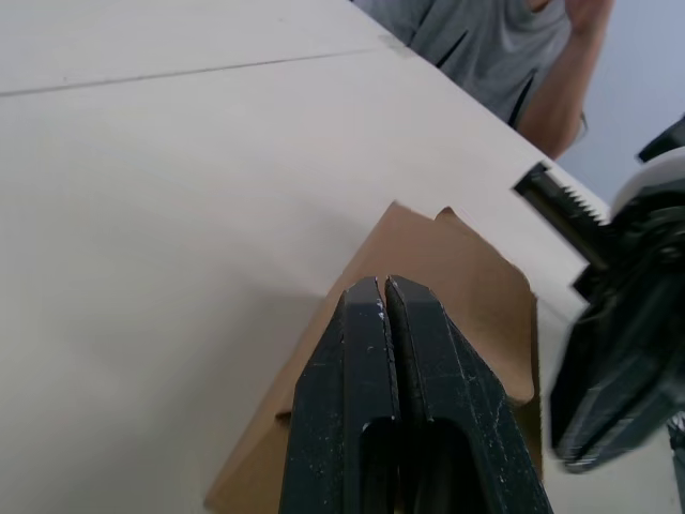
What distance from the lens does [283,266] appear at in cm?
19.7

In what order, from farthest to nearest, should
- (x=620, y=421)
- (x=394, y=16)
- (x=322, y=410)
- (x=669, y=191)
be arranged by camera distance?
(x=394, y=16)
(x=669, y=191)
(x=620, y=421)
(x=322, y=410)

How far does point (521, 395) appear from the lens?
0.310ft

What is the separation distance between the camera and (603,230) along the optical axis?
14.9 cm

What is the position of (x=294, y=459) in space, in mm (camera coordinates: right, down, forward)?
(-6, 27, 55)

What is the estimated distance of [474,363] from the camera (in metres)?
0.065

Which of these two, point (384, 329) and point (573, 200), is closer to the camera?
point (384, 329)

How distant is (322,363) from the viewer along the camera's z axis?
0.067 m

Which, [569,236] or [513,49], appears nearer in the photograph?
[569,236]

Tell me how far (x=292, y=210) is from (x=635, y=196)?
0.153 meters

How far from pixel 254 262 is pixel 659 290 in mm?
147

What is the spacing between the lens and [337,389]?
0.205ft

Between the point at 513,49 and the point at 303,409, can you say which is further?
the point at 513,49

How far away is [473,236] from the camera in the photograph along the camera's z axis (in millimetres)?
150

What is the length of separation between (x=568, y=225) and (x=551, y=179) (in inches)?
0.78

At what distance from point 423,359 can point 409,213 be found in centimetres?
8.9

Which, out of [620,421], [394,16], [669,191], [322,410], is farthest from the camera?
[394,16]

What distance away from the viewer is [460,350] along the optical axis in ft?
0.220

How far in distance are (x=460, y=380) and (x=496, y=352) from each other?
0.048 metres

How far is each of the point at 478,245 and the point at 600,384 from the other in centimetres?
6.0

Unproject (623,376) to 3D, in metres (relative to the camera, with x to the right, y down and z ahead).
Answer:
(0.066, 0.028, 0.097)

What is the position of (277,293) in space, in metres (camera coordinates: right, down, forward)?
(-0.027, 0.017, 0.185)

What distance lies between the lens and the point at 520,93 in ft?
2.727
